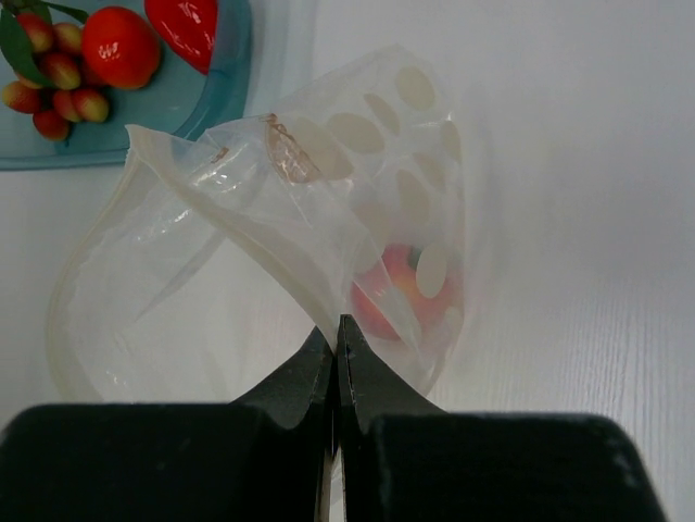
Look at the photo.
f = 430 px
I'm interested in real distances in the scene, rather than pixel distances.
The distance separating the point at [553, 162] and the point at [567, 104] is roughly 4.8 centimeters.
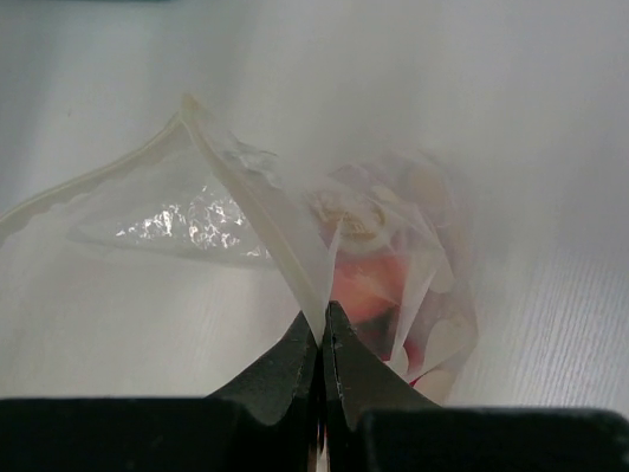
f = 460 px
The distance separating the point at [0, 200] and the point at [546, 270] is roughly 46.9 centimeters.
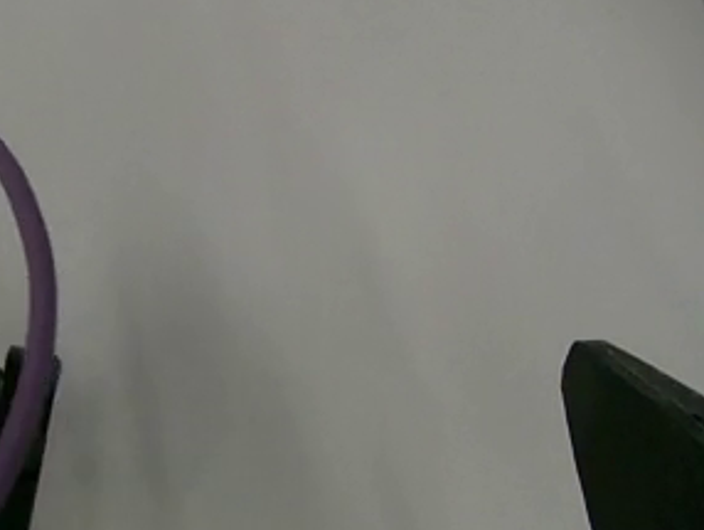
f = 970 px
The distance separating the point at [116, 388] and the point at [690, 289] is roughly 29.4 centimeters.
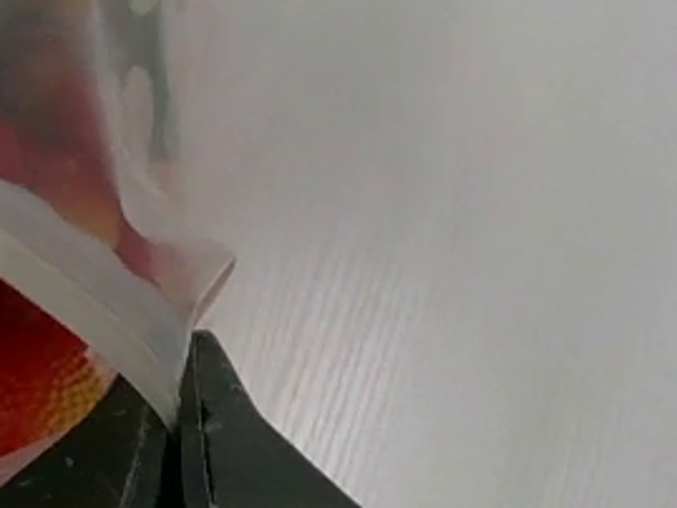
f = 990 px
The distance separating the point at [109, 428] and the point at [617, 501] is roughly 35.1 centimeters.
